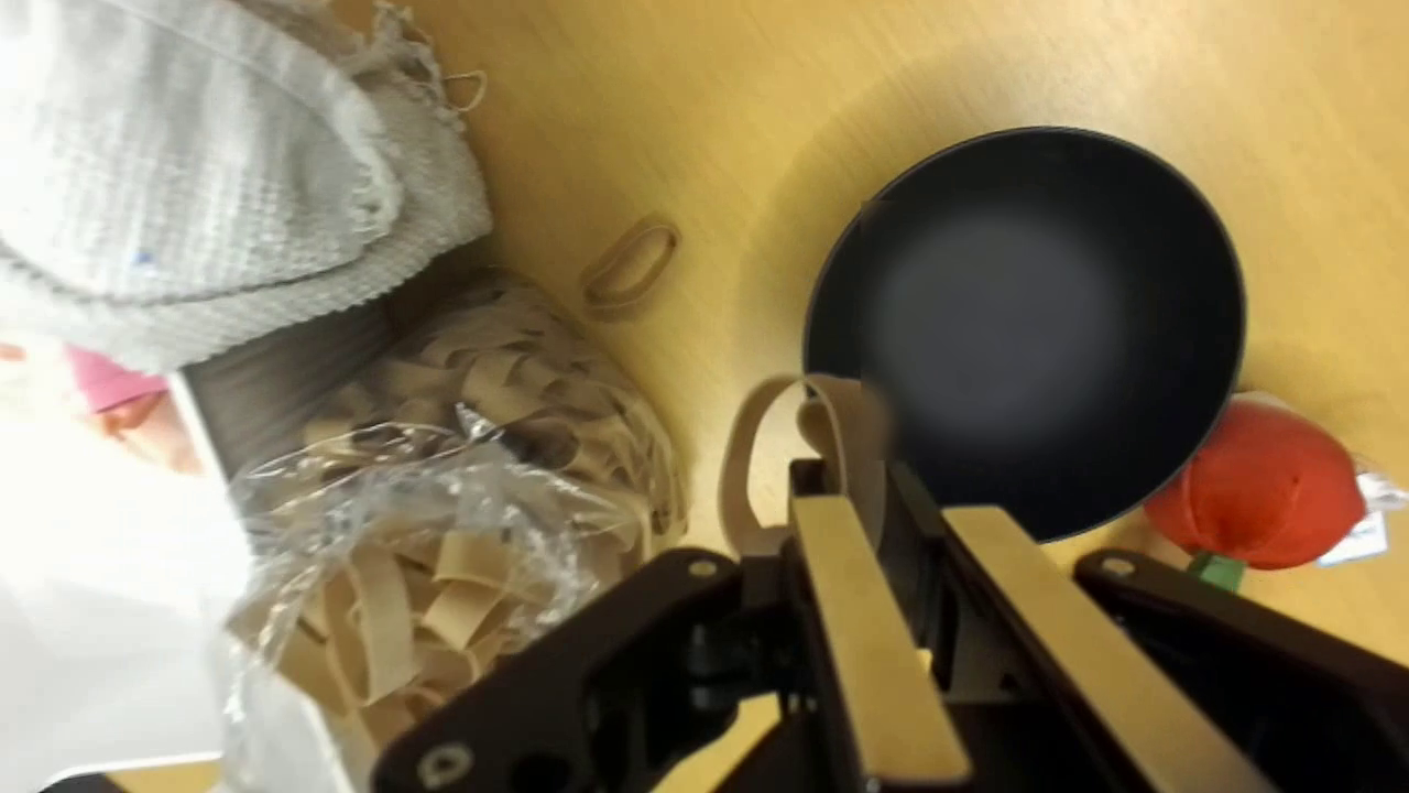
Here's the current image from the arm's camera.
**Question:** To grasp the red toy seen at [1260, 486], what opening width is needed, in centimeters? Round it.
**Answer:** 7 centimeters.

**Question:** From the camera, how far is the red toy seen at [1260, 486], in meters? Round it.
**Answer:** 0.34 meters.

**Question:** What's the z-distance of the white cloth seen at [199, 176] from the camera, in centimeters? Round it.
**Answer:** 23 centimeters.

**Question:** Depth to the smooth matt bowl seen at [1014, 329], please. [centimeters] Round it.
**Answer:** 38 centimeters.

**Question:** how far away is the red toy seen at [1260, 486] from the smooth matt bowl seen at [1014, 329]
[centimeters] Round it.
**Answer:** 12 centimeters.

